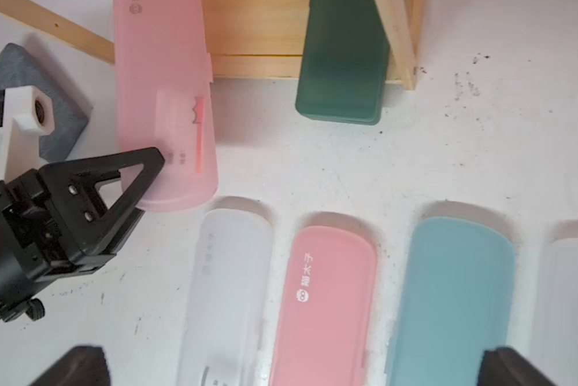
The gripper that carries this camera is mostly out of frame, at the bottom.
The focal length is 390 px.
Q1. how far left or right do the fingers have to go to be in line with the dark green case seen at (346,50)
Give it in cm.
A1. right: 3.5

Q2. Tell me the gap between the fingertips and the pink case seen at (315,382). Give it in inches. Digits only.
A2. 10.4

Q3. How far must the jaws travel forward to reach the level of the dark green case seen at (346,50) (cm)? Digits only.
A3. 25.5

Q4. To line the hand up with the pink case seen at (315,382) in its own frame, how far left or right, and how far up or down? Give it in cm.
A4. right: 1.2, down: 22.0

